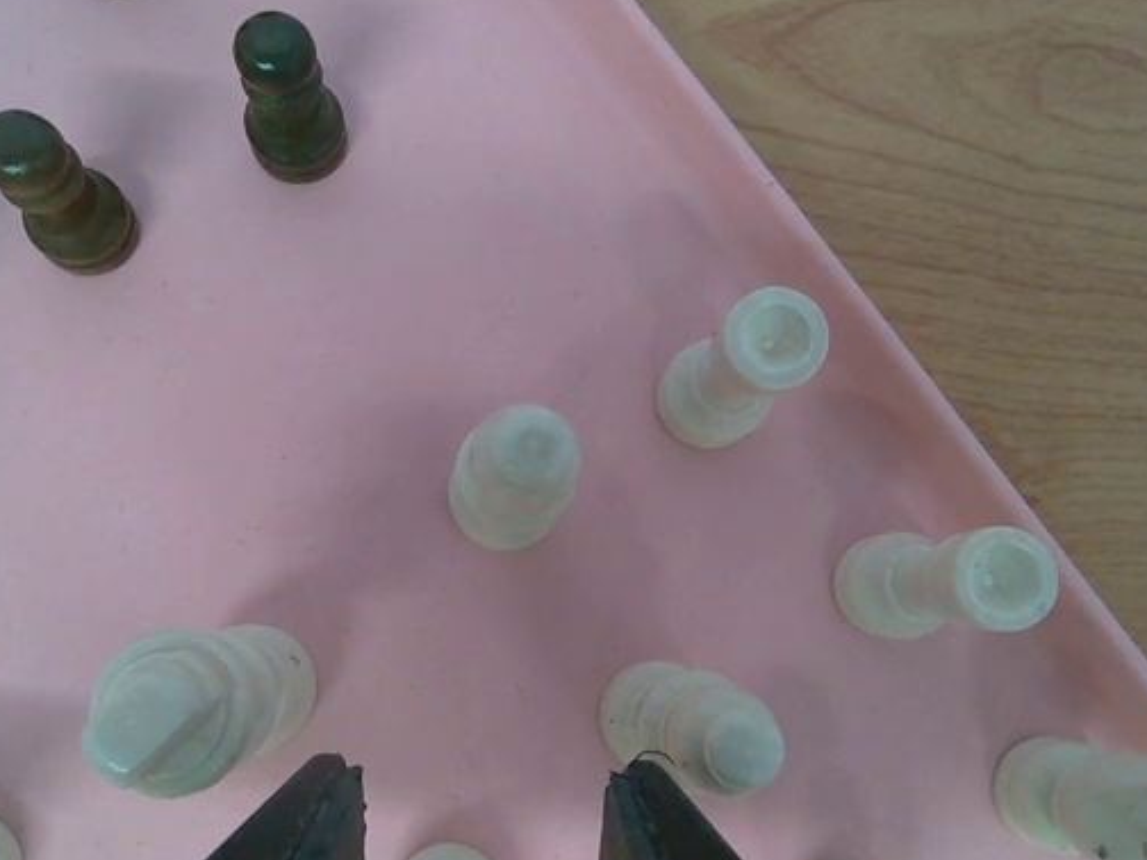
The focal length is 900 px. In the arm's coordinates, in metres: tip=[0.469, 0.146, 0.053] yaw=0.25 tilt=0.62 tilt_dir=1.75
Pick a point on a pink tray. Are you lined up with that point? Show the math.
Pink tray: at (212, 433)
Spot straight below the gripper: (481, 765)
Gap right in the picture: about -0.042 m
Gap up in the picture: about 0.050 m
Picture right, in the arm's axes = (cos(yaw), sin(yaw)) = (cos(0.25), sin(0.25)) = (0.969, 0.247)
Picture up, in the arm's axes = (-sin(yaw), cos(yaw)) = (-0.247, 0.969)
Move = gap right * picture right + gap up * picture up = -0.042 * (0.969, 0.247) + 0.050 * (-0.247, 0.969) = (-0.053, 0.038) m
New position = tip + move = (0.469, 0.146) + (-0.053, 0.038) = (0.416, 0.184) m
Length of the move = sqrt((-0.053)^2 + 0.038^2) = 0.065 m
Lined up (within 0.02 m)? 0.065 >= 0.02, so no
